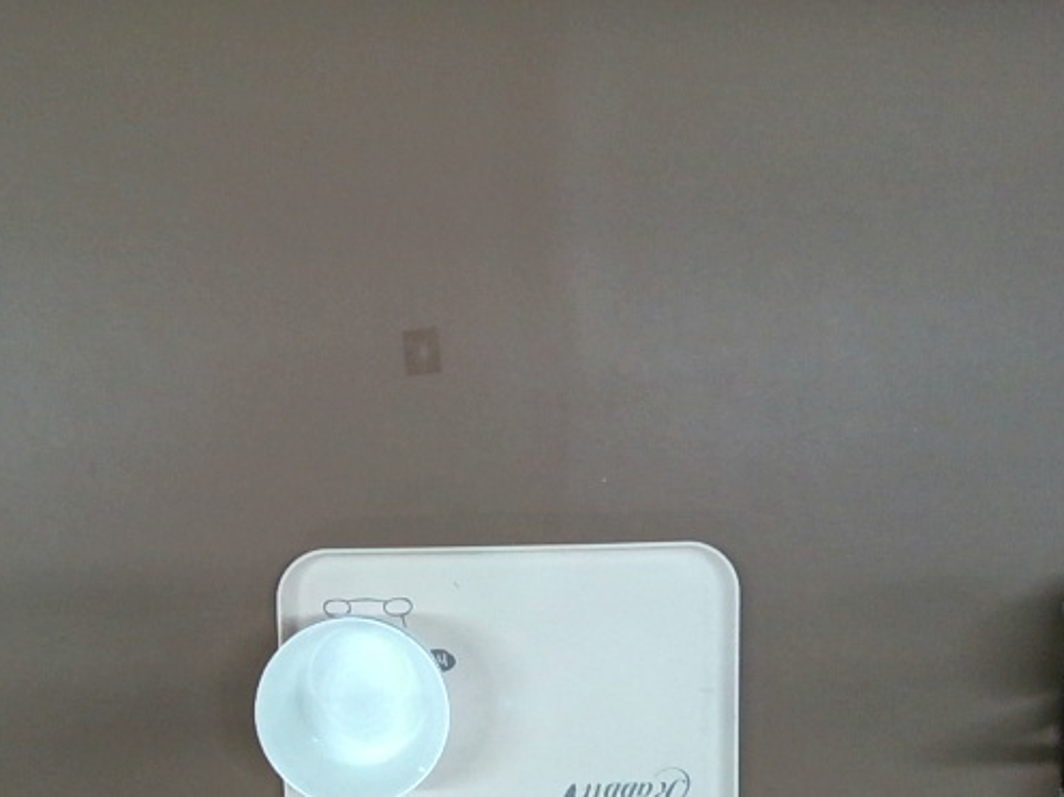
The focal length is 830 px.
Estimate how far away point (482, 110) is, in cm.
53.6
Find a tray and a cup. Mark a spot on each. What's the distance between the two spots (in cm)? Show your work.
Tray: pixel (585, 656), depth ≈ 55.8 cm
Cup: pixel (354, 705), depth ≈ 54.9 cm
Offset in the image plane ≈ 15.8 cm
Depth offset = 55.8 - 54.9 = 0.9 cm
Straight-line distance = √(offset in the image plane² + depth offset²) = √(15.8² + 0.9²) = 15.8 cm
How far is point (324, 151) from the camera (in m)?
0.540
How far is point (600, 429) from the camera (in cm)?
54.9
